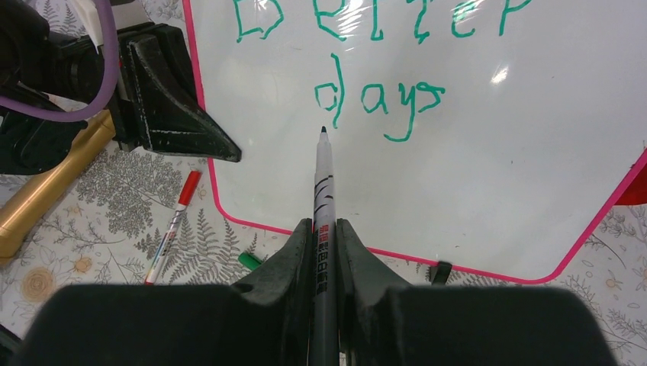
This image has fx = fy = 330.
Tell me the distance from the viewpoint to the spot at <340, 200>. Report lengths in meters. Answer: 0.317
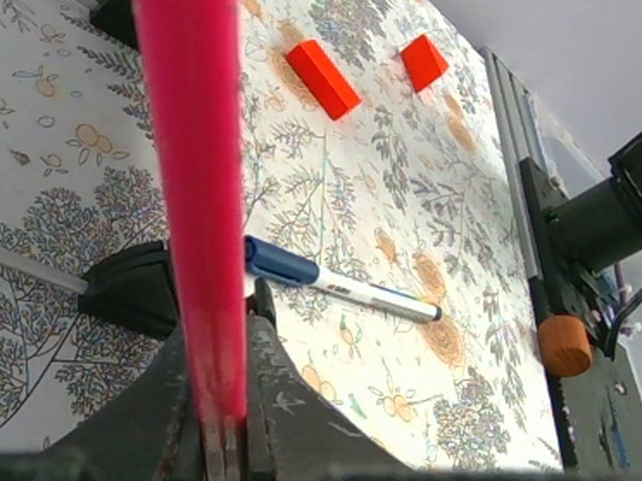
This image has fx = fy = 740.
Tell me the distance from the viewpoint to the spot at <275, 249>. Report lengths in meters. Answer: 0.316
